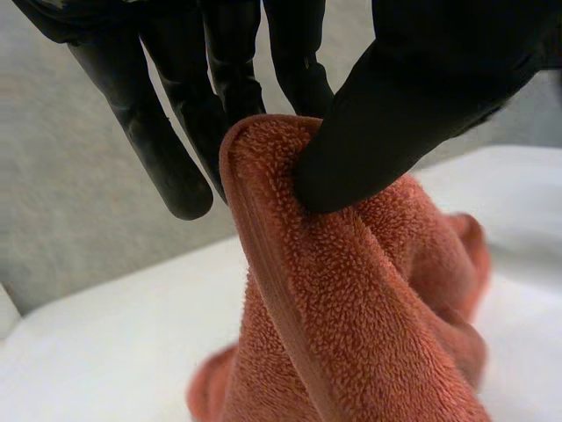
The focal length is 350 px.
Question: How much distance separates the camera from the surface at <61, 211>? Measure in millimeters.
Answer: 687 mm

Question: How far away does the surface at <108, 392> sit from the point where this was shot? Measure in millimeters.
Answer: 413 mm

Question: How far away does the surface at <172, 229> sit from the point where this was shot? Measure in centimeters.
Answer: 75.8 cm

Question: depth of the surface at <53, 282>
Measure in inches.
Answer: 28.2 in

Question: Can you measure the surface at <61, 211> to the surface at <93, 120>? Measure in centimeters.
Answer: 19.3 cm

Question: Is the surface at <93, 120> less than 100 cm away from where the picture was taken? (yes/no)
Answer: yes

